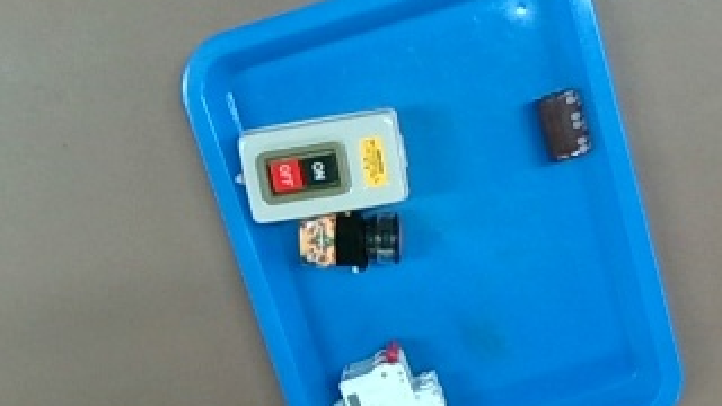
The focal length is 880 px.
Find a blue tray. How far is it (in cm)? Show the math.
Position in the image: (524, 289)
Opposite edges: (248, 286), (632, 169)
Apparent span = √((632 − 248)² + (286 − 169)²) = 401 px
Actual span ≈ 25.9 cm
Depth = focal length × actual span ÷ apparent span = 880 × 25.9 ÷ 401 = 56.8 cm
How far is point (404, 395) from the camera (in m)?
0.58
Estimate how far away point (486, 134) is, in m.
0.58
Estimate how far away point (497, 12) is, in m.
0.56
